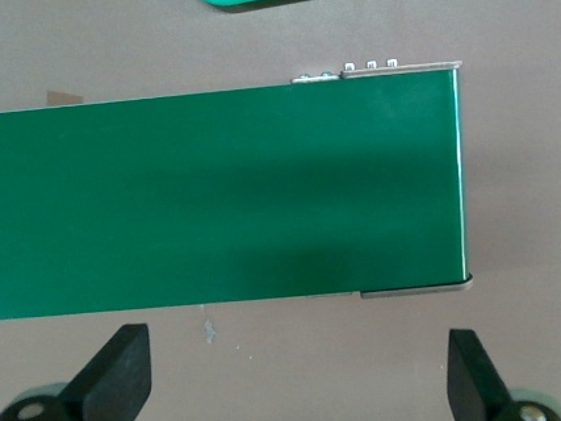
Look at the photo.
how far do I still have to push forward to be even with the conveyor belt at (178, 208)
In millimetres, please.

approximately 189 millimetres

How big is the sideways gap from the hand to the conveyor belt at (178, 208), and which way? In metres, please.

left: 0.097 metres

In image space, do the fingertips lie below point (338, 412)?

no

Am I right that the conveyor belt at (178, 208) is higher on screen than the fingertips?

yes

